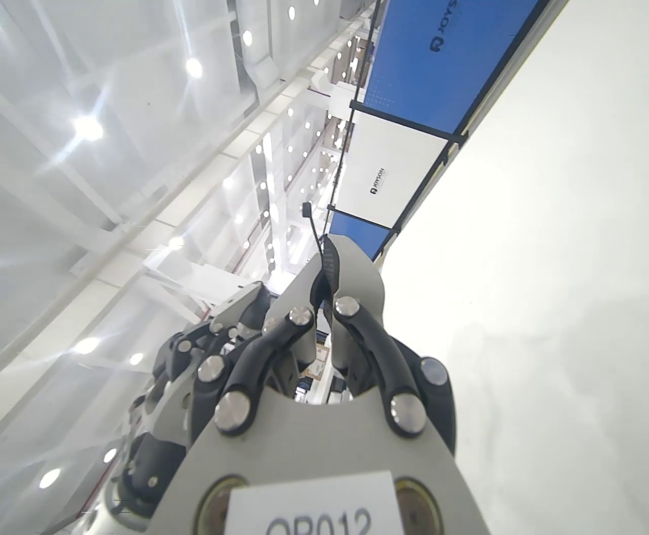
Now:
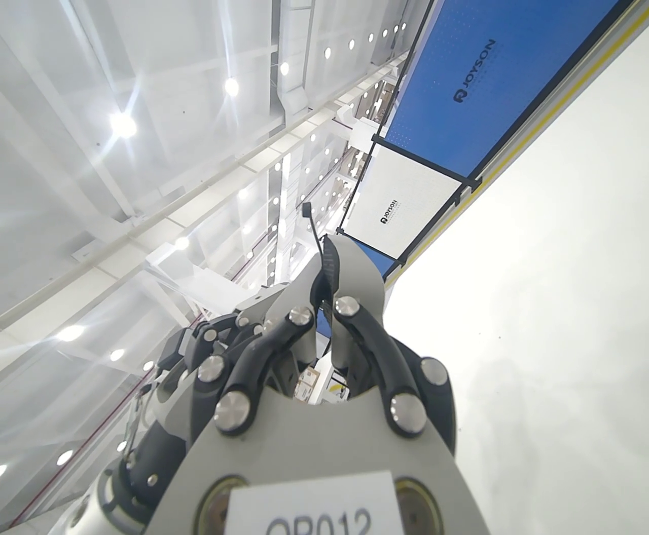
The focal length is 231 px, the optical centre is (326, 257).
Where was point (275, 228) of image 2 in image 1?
[266, 214]
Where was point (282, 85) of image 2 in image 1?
[248, 58]
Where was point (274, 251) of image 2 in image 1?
[270, 237]
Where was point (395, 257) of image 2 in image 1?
[390, 226]
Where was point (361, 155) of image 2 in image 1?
[343, 124]
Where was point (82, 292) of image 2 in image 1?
[88, 305]
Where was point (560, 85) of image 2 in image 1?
[540, 17]
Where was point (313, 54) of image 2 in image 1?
[276, 17]
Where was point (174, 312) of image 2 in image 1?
[183, 311]
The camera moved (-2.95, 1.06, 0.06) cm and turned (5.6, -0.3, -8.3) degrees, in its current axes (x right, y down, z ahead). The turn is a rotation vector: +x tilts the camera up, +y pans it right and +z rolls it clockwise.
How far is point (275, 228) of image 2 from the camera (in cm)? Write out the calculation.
Match in image 1: (266, 214)
Lens distortion: small
Without the rotation = (266, 214) rotated by (-5.6, 0.3, 8.3) degrees = (273, 229)
Shift in x = 273 - 275 = -2 px, too small to triangulate
Depth ≈ 967.0 cm
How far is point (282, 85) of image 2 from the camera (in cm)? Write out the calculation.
Match in image 1: (248, 58)
Lens distortion: small
Without the rotation = (248, 58) rotated by (-5.6, 0.3, 8.3) degrees = (281, 86)
Shift in x = 281 - 282 = -1 px, too small to triangulate
Depth ≈ 747.4 cm
